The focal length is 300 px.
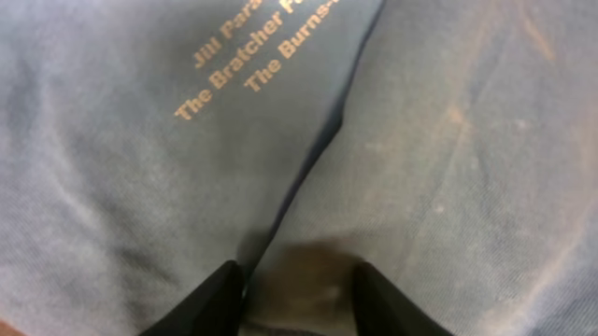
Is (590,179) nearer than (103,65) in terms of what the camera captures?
No

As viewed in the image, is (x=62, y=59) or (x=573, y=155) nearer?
(x=62, y=59)

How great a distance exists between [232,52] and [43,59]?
5.1 centimetres

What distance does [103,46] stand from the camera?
8.4 cm

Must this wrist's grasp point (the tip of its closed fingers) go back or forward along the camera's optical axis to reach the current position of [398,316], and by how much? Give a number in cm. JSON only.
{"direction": "back", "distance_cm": 3.5}

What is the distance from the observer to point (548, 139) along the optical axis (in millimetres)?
109

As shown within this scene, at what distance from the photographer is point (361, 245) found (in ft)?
0.32

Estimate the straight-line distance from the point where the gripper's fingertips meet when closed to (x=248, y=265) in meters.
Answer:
0.02

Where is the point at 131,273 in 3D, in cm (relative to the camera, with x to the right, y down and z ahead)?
(-5.4, 3.5, 9.8)

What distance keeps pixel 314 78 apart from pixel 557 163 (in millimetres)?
97

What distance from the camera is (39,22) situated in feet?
0.27

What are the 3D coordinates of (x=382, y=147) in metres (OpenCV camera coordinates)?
(0.027, -0.006, 0.096)

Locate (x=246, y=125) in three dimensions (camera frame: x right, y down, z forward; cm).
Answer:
(-1.5, -1.3, 9.4)

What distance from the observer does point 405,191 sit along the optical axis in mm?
99

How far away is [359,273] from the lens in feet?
0.29

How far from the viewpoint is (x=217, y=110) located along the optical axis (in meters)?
0.09

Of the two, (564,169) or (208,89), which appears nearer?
(208,89)

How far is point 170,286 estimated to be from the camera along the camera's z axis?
0.332 ft

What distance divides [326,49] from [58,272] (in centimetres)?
10.9

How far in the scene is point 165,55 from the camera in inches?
3.42

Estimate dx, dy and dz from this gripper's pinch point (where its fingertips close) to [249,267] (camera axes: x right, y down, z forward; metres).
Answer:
(-0.016, 0.000, 0.009)

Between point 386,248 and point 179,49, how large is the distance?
8.9 centimetres

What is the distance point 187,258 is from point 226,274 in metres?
0.03

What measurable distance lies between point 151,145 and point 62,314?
0.210 ft

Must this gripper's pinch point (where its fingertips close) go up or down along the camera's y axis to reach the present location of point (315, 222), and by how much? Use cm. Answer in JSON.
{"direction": "up", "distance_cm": 1.8}
